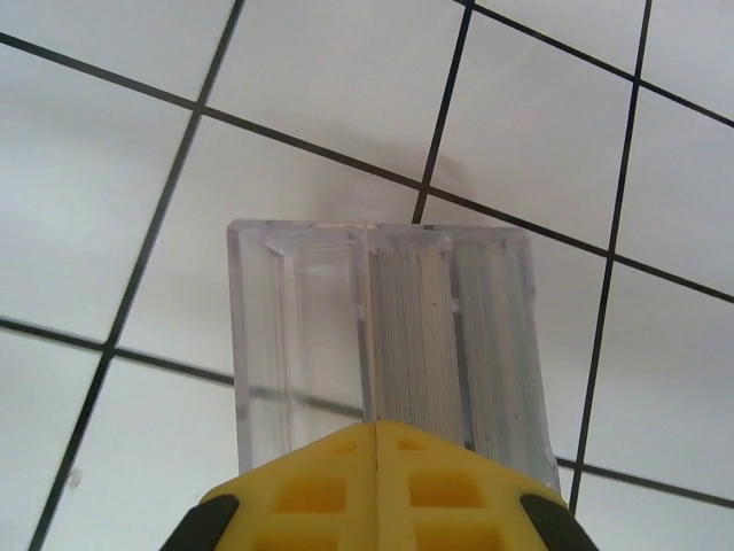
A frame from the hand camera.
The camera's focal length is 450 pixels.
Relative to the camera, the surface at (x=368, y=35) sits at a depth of 8.1 inches.
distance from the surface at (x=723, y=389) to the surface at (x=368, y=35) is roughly 9.6 inches
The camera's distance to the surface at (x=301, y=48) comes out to 7.7 inches.
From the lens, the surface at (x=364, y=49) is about 8.0 inches away.
